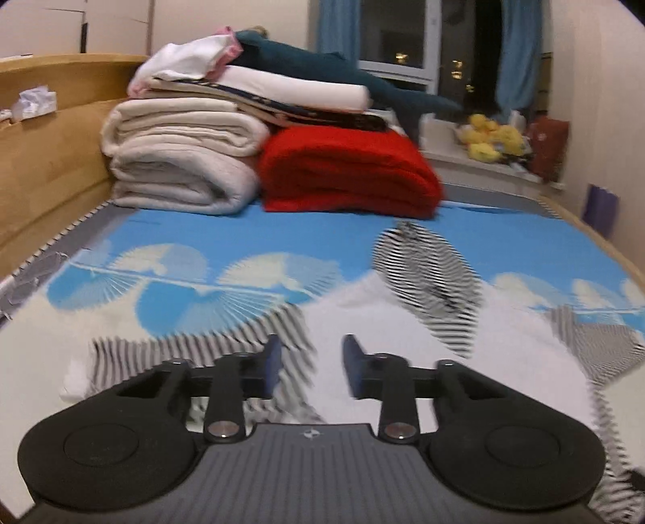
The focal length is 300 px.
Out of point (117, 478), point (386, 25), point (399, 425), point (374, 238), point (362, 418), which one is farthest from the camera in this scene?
point (386, 25)

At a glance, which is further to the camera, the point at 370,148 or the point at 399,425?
the point at 370,148

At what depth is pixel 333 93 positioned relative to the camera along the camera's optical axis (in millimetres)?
837

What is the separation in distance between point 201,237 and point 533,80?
2.320 m

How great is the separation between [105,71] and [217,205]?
821 millimetres

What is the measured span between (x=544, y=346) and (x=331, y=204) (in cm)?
71.7

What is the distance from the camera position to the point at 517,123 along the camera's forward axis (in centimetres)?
148.0

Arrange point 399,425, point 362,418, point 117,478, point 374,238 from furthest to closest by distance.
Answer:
point 374,238 → point 362,418 → point 399,425 → point 117,478

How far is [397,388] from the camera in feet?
0.261

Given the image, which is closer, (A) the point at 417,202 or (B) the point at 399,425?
(B) the point at 399,425

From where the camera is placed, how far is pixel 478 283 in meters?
0.592

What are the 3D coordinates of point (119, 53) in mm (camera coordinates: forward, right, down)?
(899, -914, -1011)

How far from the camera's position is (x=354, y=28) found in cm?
150.4

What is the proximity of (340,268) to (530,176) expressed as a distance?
137.7 cm

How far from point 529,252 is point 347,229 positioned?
0.600 m

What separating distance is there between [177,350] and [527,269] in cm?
86.0

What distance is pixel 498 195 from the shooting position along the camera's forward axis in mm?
1284

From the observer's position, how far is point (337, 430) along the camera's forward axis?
0.060 meters

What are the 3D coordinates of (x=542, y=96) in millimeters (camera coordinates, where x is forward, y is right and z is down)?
(1390, 1616, -1228)

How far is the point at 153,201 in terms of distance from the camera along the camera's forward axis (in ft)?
3.030

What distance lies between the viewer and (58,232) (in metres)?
0.727

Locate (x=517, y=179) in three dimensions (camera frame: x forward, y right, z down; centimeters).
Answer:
(130.6, 110.1, -48.7)

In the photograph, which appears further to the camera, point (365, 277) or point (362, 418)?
point (365, 277)
